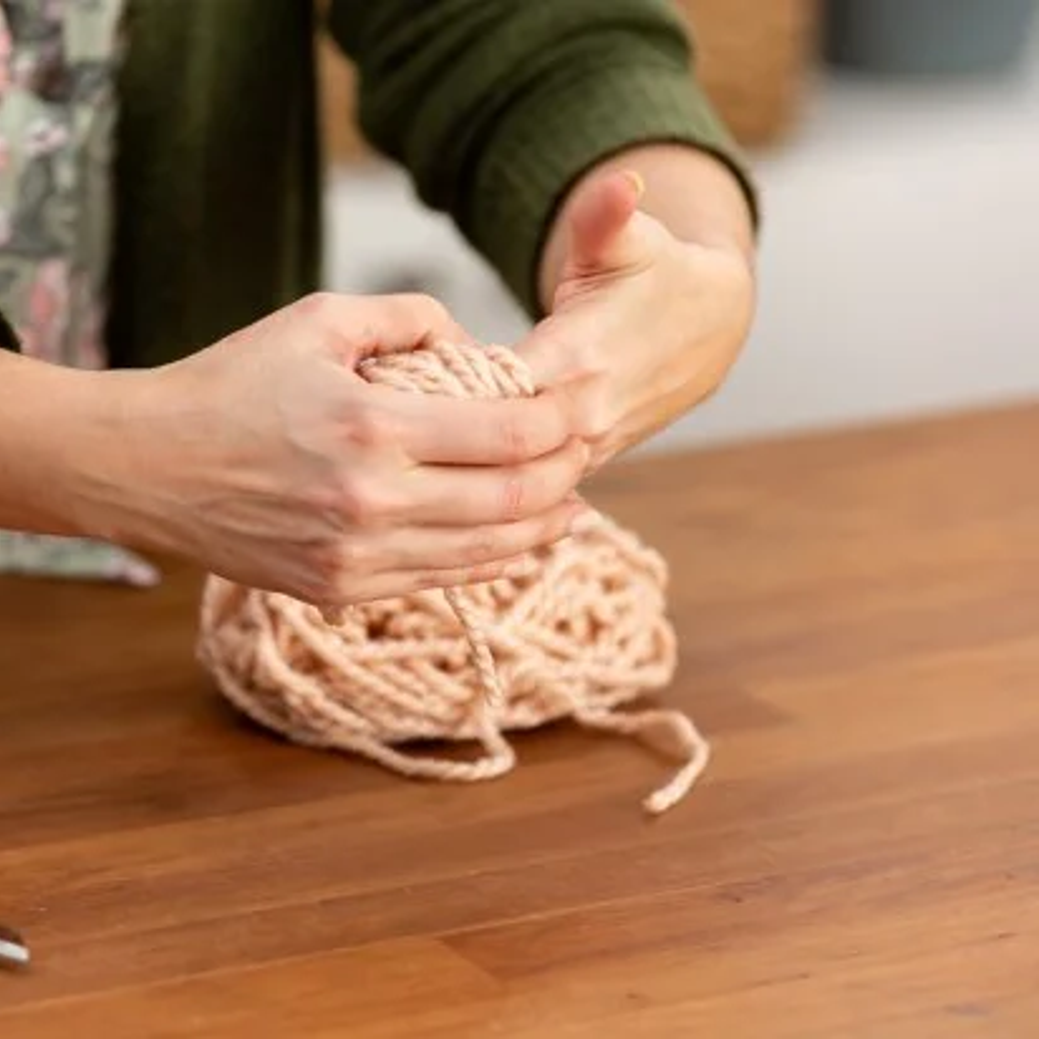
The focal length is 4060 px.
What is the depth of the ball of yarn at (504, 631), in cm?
148.6
